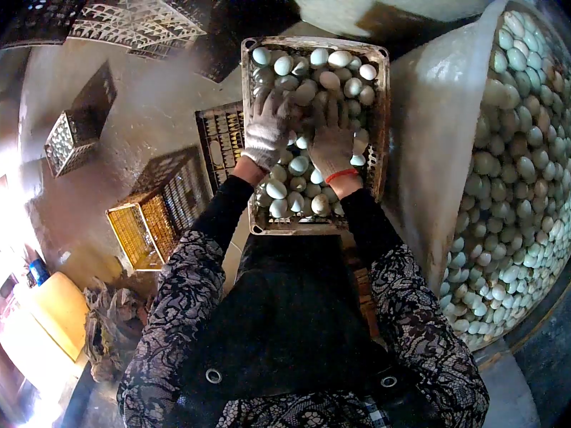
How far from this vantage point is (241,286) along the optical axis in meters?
0.492

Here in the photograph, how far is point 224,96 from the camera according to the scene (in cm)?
94.7

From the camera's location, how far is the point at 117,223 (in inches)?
41.92

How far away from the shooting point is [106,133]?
39.00 inches

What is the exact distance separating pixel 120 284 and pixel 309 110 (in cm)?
219.5

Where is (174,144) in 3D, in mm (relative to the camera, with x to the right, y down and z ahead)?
(-624, -397, 1074)

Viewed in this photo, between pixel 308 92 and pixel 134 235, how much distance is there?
4.511 feet

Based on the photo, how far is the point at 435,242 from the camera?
0.270 meters

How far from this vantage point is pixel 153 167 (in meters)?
1.108

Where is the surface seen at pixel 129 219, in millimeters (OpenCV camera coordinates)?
(-1025, 30, 1170)

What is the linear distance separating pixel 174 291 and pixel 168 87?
3.873 feet

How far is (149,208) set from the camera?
107.9cm

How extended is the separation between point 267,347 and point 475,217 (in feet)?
1.680

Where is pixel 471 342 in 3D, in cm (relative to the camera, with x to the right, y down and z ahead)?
(56.8, 38.7, 38.9)

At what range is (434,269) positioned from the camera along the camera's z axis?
27.6 centimetres

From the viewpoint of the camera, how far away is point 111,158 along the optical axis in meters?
1.064
